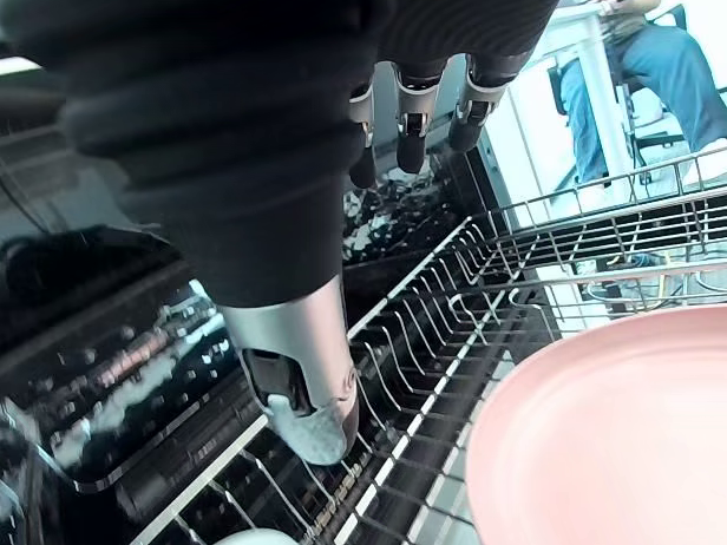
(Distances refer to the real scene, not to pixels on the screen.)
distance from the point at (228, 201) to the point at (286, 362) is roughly 3.7 centimetres
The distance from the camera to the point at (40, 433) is 14.0 centimetres.
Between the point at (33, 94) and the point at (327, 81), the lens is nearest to the point at (327, 81).
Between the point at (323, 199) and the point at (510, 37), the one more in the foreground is the point at (323, 199).
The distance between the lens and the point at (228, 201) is 5.2 centimetres.
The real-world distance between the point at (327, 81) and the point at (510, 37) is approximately 5.7 centimetres.
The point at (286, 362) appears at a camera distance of 7.4 centimetres.
